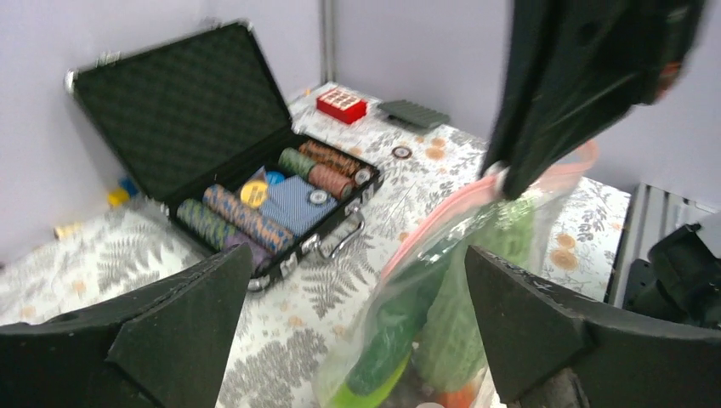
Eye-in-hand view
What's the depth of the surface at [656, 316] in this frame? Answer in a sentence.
In this image, the depth of the surface at [656, 316] is roughly 438mm.
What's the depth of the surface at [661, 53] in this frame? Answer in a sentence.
In this image, the depth of the surface at [661, 53] is roughly 155mm.
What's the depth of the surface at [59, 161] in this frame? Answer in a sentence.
In this image, the depth of the surface at [59, 161] is roughly 525mm.
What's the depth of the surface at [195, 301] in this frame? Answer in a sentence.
In this image, the depth of the surface at [195, 301] is roughly 100mm.
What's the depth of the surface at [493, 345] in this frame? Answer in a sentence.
In this image, the depth of the surface at [493, 345] is roughly 118mm.
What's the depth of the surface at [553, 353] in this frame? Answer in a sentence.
In this image, the depth of the surface at [553, 353] is roughly 82mm.
